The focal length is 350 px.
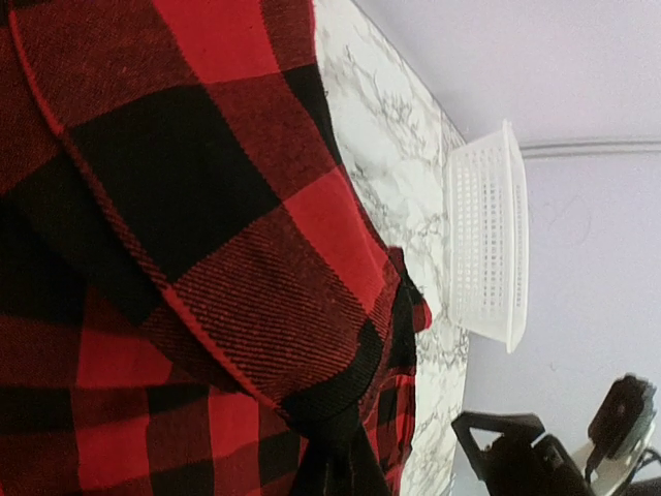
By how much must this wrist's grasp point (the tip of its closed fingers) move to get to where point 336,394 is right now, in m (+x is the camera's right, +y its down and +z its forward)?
(-0.001, -0.023, -0.021)

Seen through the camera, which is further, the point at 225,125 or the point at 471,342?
the point at 471,342

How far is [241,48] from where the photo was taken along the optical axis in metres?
0.088

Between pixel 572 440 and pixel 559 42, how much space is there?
2.303 ft

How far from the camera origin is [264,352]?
2.67 inches

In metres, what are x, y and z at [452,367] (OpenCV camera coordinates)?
(0.197, 0.191, 0.550)

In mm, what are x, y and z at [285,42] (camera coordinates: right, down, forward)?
(-17, -70, 100)

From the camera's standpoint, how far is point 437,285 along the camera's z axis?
476 millimetres

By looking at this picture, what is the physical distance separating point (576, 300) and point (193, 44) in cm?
73.5

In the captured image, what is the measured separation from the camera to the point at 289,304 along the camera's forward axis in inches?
2.89

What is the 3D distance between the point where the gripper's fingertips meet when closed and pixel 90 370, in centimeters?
10.3

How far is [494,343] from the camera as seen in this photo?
0.662 meters

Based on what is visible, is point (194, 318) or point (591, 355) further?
point (591, 355)

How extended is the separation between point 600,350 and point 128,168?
29.82 inches

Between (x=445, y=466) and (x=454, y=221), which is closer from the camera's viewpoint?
(x=454, y=221)

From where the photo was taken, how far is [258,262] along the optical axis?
74 mm

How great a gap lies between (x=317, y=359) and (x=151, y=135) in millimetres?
61

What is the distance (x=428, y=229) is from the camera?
0.447 meters

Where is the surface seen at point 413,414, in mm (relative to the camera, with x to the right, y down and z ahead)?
(91, 191, 380)

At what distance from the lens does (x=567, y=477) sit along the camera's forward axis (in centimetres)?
17.1

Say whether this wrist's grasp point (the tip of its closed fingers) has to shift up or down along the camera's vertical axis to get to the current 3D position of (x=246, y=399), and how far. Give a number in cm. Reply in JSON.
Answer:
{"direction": "down", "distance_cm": 3.7}

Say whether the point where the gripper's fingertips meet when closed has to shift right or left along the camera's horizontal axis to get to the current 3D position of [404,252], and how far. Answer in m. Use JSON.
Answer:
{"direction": "right", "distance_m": 0.074}

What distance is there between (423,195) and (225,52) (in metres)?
0.384

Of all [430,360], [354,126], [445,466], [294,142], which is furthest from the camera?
[445,466]

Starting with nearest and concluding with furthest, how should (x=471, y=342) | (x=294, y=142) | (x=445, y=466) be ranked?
(x=294, y=142), (x=445, y=466), (x=471, y=342)

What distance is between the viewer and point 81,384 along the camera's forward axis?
109 mm

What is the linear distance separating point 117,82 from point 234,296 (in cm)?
5.7
